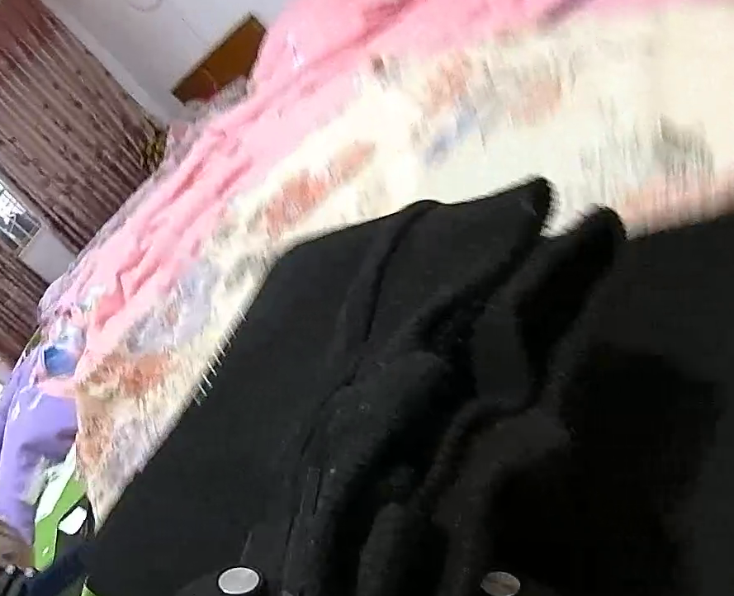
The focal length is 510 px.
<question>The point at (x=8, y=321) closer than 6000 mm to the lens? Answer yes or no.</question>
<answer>yes</answer>
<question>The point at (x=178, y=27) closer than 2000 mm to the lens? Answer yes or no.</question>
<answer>no</answer>
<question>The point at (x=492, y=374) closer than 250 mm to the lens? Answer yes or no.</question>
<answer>yes</answer>
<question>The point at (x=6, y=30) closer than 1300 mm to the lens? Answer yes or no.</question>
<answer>no</answer>
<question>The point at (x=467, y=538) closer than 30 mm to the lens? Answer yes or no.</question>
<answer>no</answer>
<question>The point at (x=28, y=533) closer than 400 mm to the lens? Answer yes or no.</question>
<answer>no</answer>
